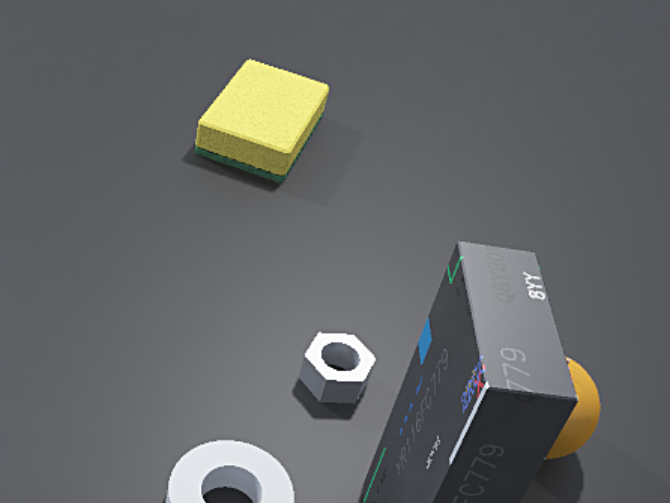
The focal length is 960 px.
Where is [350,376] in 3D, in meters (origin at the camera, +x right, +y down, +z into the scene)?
(0.009, 0.074, 0.569)

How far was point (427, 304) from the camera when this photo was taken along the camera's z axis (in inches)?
26.19

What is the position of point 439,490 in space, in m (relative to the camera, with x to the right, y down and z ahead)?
(0.043, 0.098, 0.395)

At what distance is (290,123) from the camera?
74.6 centimetres

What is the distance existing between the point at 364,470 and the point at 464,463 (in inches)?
6.61

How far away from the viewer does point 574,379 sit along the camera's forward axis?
55.3cm

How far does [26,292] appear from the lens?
23.32 inches

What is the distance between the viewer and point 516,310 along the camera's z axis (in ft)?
1.289

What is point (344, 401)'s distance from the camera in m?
0.578

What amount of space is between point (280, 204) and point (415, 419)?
0.303 meters

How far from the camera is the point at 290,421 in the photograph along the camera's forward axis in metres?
0.559

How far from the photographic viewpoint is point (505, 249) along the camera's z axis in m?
0.423

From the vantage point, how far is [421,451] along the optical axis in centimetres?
42.8

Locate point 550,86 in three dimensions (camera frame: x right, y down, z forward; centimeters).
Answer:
(21.1, -16.2, 95.4)
